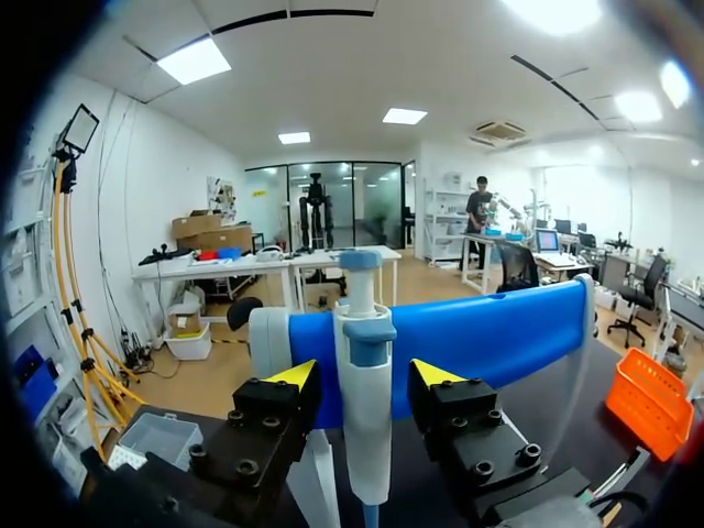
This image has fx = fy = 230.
### Which object has the greater depth, the spot at pixel (345,215) or the spot at pixel (277,143)? Tell me briefly.
Looks like the spot at pixel (345,215).

### Which object has the greater depth, the spot at pixel (241,163) or the spot at pixel (495,210)? Tell me briefly.
Looks like the spot at pixel (241,163).

### Which object has the greater depth, the spot at pixel (312,388) or the spot at pixel (244,177)? Tell me briefly.
Looks like the spot at pixel (244,177).

### Give me the range from the camera to the spot at pixel (439,204). Tell me briefly.
It's about 4.26 m away.

### Based on this photo, what's the distance between the spot at pixel (241,163) and the spot at pixel (439,204)? Tell me briefly.
I'd say 4.63 m.

### Judging from the image, how far is the spot at pixel (312,388) from the spot at pixel (495,210)? Tell me briefly.
Roughly 2.89 m in a straight line.

### Between the spot at pixel (345,215) and the spot at pixel (277,143), how far is it? Tell me briefly.
Around 2.40 m.

